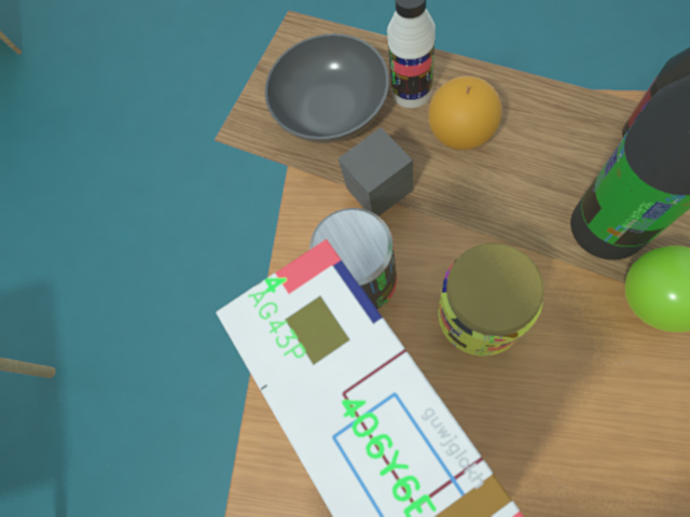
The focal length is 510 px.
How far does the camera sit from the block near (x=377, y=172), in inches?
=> around 20.1 inches
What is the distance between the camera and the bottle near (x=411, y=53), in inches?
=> around 20.6 inches
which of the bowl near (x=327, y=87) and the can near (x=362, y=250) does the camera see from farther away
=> the bowl
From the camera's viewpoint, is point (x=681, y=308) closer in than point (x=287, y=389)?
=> no
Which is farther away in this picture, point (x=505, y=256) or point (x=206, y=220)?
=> point (x=206, y=220)
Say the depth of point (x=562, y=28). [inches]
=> around 57.5 inches
